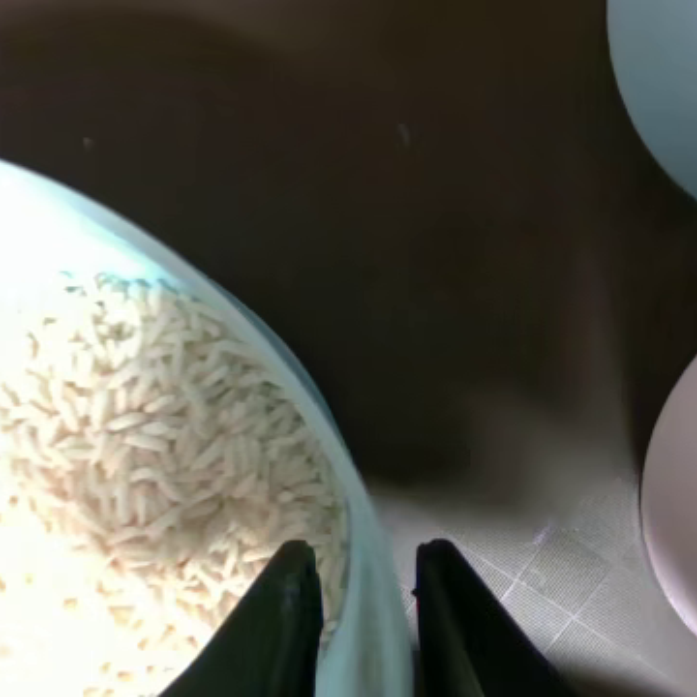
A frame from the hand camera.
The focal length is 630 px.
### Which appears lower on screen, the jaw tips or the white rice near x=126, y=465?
the jaw tips

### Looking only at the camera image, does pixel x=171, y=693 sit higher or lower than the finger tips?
lower

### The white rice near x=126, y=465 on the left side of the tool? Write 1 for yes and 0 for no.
1

